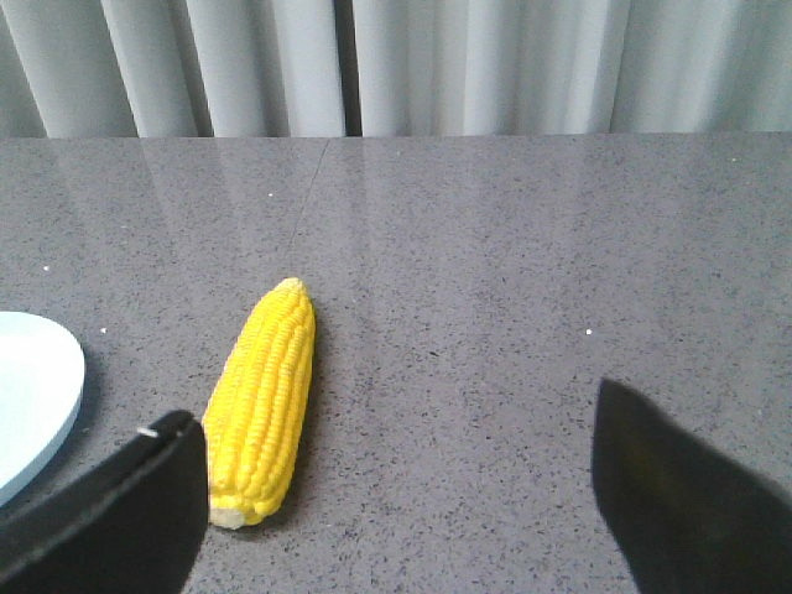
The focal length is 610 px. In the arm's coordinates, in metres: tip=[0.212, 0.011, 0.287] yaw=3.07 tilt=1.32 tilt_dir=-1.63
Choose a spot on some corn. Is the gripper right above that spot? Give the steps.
Corn: pixel (254, 415)
Where the gripper would land: below the picture
Gap right in the picture ≈ -0.082 m
Gap up in the picture ≈ 0.134 m
Picture right, in the arm's axes = (cos(yaw), sin(yaw)) = (cos(3.07), sin(3.07)) = (-0.997, 0.072)
Picture up, in the arm's axes = (-sin(yaw), cos(yaw)) = (-0.072, -0.997)
Move = gap right · picture right + gap up · picture up = -0.082 · (-0.997, 0.072) + 0.134 · (-0.072, -0.997) = (0.072, -0.140) m
New position = tip + move = (0.212, 0.011) + (0.072, -0.140) = (0.284, -0.129) m
Length of the move = √(0.072² + (-0.140)²) = 0.157 m
Lined up (within 0.02 m)? 0.157 ≥ 0.02, so no
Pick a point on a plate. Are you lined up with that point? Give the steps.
Plate: pixel (42, 361)
Where the gripper would land: below the picture
Gap right in the picture ≈ -0.236 m
Gap up in the picture ≈ 0.213 m
Picture right, in the arm's axes = (cos(yaw), sin(yaw)) = (cos(3.07), sin(3.07)) = (-0.997, 0.072)
Picture up, in the arm's axes = (-sin(yaw), cos(yaw)) = (-0.072, -0.997)
Move = gap right · picture right + gap up · picture up = -0.236 · (-0.997, 0.072) + 0.213 · (-0.072, -0.997) = (0.220, -0.229) m
New position = tip + move = (0.212, 0.011) + (0.220, -0.229) = (0.432, -0.218) m
Length of the move = √(0.220² + (-0.229)²) = 0.318 m
Lined up (within 0.02 m)? 0.318 ≥ 0.02, so no
